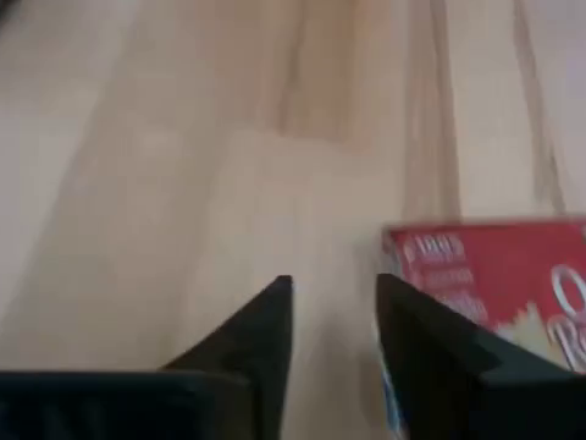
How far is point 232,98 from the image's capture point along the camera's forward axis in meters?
0.154

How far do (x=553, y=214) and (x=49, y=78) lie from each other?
0.201 metres

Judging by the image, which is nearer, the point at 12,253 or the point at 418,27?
the point at 12,253

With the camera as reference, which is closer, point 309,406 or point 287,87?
point 309,406

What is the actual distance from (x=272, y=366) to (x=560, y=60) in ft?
0.731

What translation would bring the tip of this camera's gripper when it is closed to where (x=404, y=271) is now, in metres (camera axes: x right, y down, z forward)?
(0.023, -0.003, 0.010)

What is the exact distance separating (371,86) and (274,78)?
4.2cm

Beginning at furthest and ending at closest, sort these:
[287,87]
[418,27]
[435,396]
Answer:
[418,27] → [287,87] → [435,396]

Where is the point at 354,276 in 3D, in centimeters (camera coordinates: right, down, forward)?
(2.1, 1.9, 13.2)

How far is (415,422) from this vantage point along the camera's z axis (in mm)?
79

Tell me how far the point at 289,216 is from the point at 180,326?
50 mm

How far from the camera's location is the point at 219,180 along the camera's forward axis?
0.452ft

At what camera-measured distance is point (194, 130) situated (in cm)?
14.5

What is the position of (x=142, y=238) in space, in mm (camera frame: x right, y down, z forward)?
(-48, 6, 124)

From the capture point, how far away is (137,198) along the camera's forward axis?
130 mm

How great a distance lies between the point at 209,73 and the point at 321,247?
8.3cm

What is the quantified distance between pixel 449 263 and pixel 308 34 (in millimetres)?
118

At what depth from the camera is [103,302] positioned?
0.376 ft

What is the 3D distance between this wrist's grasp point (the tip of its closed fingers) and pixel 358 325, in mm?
24

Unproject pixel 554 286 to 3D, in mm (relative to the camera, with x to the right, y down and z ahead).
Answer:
(84, 21, 126)

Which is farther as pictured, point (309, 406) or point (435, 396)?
point (309, 406)

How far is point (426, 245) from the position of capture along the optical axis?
0.124 metres

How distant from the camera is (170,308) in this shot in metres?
0.117

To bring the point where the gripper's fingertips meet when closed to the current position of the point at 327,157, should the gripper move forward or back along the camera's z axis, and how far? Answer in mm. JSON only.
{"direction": "forward", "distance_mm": 41}

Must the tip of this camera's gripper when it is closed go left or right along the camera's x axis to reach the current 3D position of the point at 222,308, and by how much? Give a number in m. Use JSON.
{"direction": "left", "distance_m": 0.032}

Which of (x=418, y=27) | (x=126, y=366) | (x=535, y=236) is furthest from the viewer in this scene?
(x=418, y=27)

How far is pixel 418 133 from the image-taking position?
0.163 meters
